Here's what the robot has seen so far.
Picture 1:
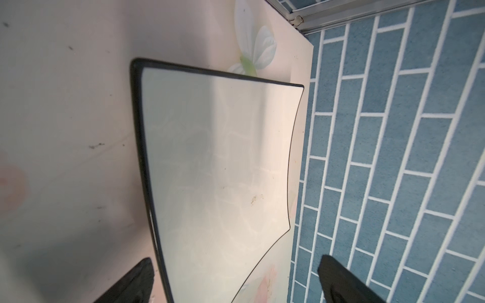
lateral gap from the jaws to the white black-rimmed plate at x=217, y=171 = 1.5cm to the left.
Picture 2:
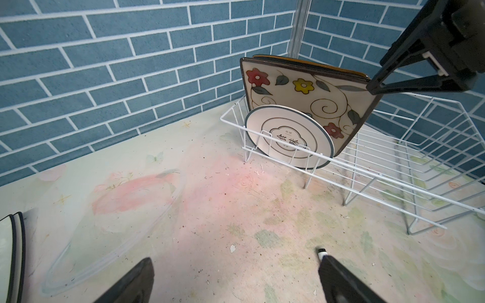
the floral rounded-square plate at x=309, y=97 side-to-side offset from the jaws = 13.0cm to the right.
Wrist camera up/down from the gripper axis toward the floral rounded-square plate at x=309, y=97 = Up.
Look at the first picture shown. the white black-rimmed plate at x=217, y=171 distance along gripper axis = 7.5cm.
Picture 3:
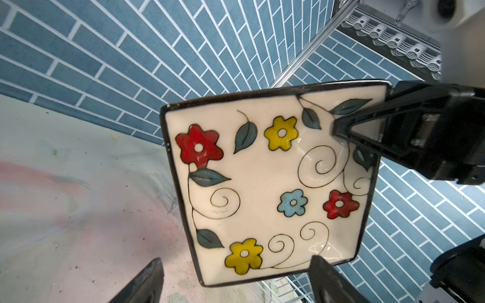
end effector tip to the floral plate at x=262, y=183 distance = 8.5cm.
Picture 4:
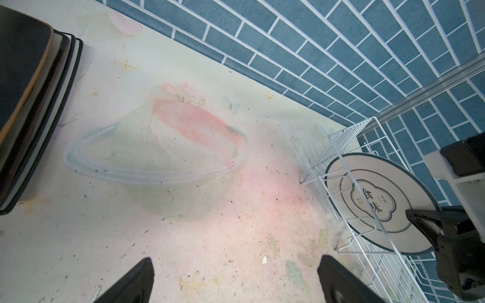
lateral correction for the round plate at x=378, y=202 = Right.
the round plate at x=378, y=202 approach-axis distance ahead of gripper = 16.2cm.
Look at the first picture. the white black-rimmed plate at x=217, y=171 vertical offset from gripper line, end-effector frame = 1.4cm up.
